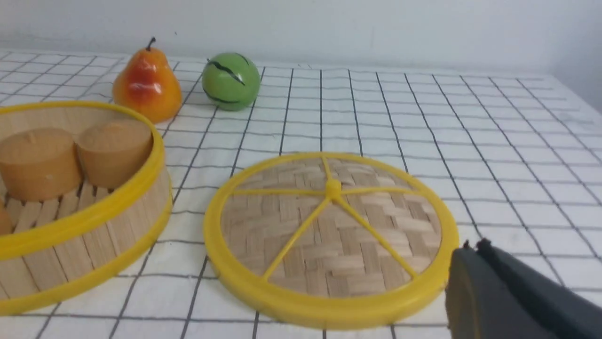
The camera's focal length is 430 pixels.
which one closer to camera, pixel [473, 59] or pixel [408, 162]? pixel [408, 162]
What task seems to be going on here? The robot seems to be about to move the round cover or something near it.
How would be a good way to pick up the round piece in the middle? Grip the raised center and lift straight up
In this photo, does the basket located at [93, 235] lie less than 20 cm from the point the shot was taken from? No
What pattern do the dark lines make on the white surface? A grid of squares
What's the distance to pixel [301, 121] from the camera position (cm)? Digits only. 57.9
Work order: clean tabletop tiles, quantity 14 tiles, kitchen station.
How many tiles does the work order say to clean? The work order says to clean 14 tiles.
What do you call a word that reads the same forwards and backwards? It is called a palindrome.
